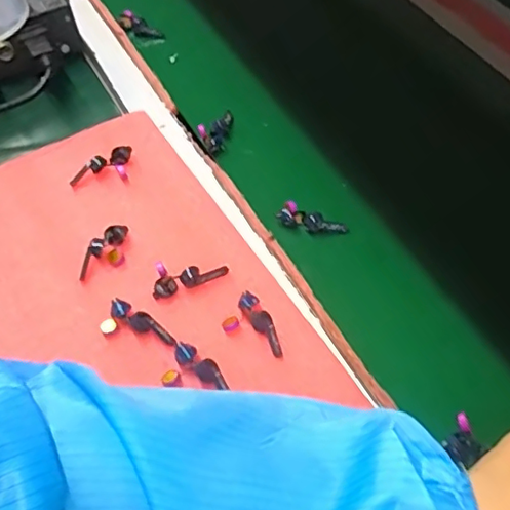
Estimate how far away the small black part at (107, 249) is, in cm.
43.3
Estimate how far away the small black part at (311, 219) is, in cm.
46.3
